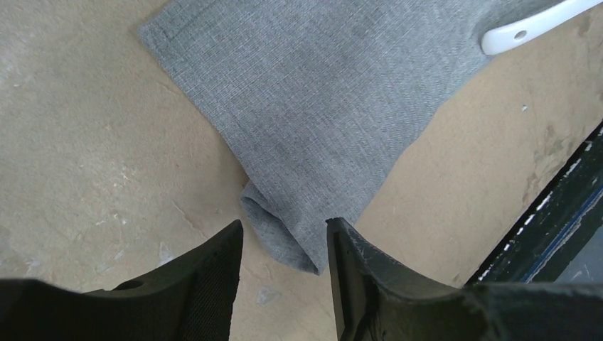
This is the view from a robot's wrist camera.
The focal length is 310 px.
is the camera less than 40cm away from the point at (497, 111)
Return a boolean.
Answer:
True
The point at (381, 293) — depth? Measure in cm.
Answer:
About 6.6cm.
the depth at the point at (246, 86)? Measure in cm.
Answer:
Depth: 16.0cm.
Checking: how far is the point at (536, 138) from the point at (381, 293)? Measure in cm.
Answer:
28.3cm or so.
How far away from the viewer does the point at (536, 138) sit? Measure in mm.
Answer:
Approximately 269mm.
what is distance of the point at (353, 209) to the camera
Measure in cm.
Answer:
Roughly 17.9cm from the viewpoint.
